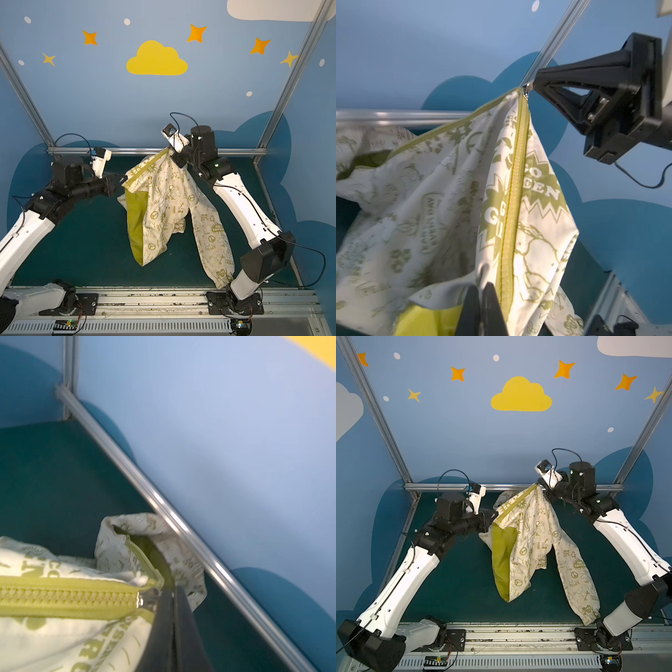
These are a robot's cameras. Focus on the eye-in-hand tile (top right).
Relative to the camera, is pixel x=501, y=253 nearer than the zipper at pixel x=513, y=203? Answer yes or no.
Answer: Yes.
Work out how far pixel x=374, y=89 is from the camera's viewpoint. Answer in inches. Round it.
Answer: Estimated at 17 in.
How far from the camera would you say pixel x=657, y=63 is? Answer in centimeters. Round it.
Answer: Pixel x=657, y=63 sits about 18 cm away.
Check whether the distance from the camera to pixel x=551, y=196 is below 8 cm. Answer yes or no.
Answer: No.
